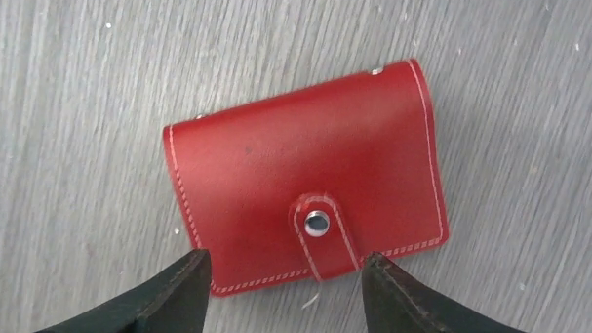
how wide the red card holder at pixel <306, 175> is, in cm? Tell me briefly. For the red card holder at pixel <306, 175>, the width is 10.5 centimetres.
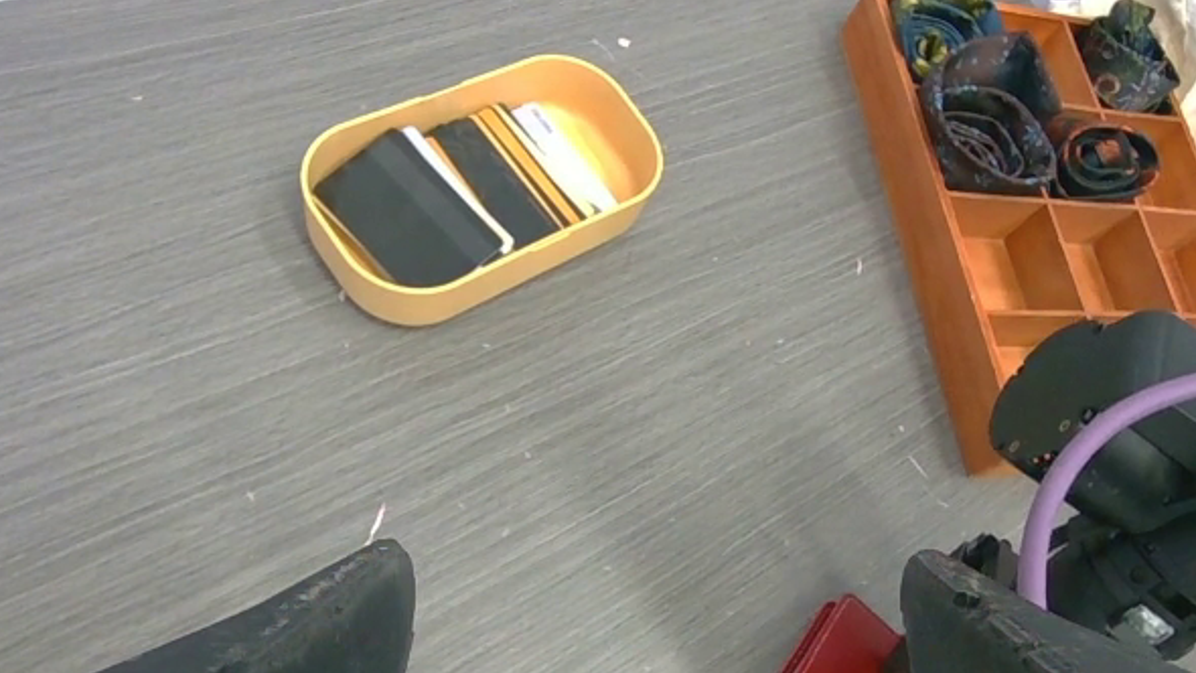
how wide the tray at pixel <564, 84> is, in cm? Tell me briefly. For the tray at pixel <564, 84>, the width is 11.1 centimetres.
